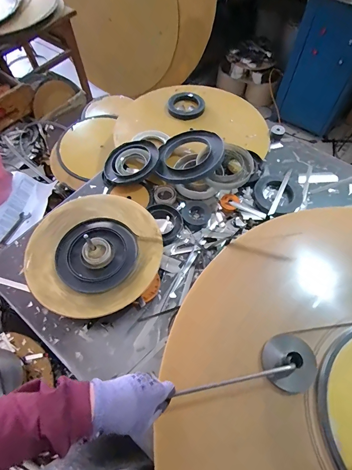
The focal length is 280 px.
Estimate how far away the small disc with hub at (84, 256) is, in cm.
60.4
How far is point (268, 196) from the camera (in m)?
0.71
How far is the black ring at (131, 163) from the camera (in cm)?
76.0
